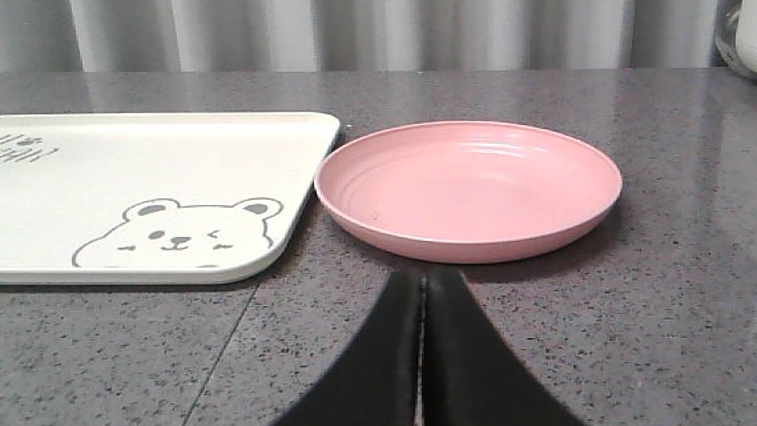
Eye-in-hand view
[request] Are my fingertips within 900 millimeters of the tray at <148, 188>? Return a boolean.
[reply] true
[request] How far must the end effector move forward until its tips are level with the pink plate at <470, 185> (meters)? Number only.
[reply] 0.315
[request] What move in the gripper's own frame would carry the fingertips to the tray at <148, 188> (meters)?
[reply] left 0.191, down 0.119, forward 0.329
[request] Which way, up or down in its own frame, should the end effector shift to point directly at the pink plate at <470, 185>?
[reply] down
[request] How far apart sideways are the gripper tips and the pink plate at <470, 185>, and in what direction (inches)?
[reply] right 1.3
